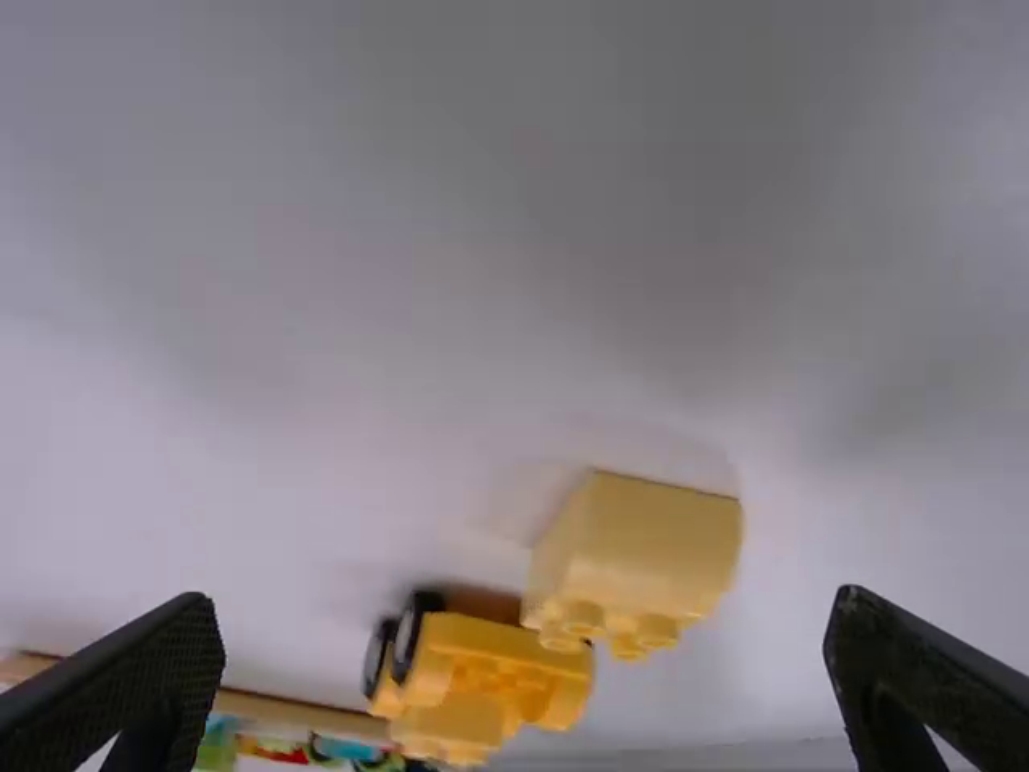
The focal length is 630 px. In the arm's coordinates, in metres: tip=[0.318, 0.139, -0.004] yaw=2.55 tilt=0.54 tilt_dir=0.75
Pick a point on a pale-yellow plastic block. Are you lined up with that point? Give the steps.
Pale-yellow plastic block: pixel (637, 555)
Going straight down, the gripper lands at: (544, 438)
Error right in the image ≈ 0.019 m
Error up in the image ≈ -0.015 m
Image right, in the arm's axes = (cos(yaw), sin(yaw)) = (cos(2.55), sin(2.55)) = (-0.830, 0.558)
Image up, in the arm's axes = (-sin(yaw), cos(yaw)) = (-0.558, -0.830)
Move = error right × image right + error up × image up = 0.019 × (-0.830, 0.558) + (-0.015) × (-0.558, -0.830) = (-0.007, 0.023) m
Target = tip + move = (0.318, 0.139) + (-0.007, 0.023) = (0.311, 0.162) m
Distance to move = √((-0.007)² + 0.023²) = 0.024 m
Lined up (within 0.02 m)? 0.024 ≥ 0.02, so no
